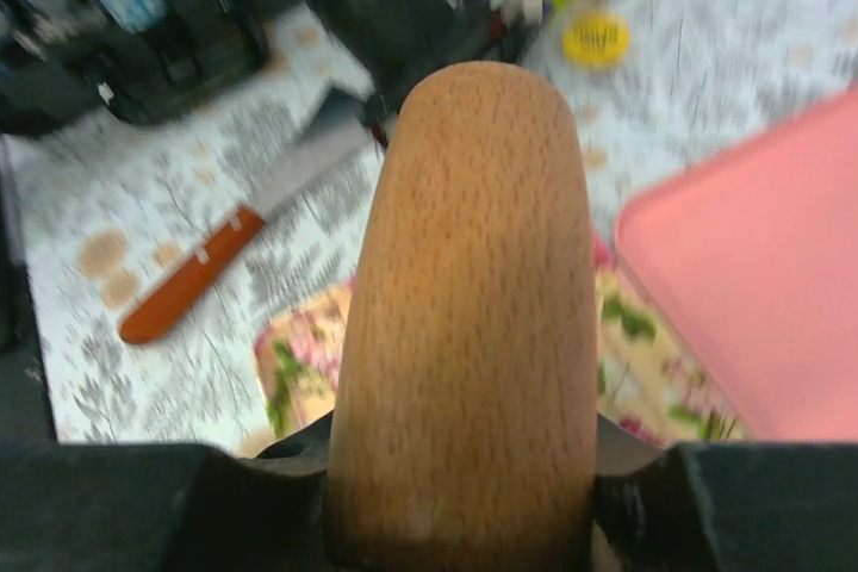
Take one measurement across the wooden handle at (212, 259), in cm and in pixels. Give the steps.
Actual size ≈ 11.3 cm
Opposite edges: (128, 342), (258, 215)
Apparent size = √((258 − 128)² + (342 − 215)²) = 182 px
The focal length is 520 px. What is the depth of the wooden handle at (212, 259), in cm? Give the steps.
Distance from the camera = focal length × actual size ÷ apparent size = 520 × 11.3 ÷ 182 = 32.3 cm
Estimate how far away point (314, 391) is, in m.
0.30
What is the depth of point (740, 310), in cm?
28.3
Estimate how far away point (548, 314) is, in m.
0.07
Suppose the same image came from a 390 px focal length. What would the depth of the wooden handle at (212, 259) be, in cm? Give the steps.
Distance from the camera = focal length × actual size ÷ apparent size = 390 × 11.3 ÷ 182 = 24.2 cm
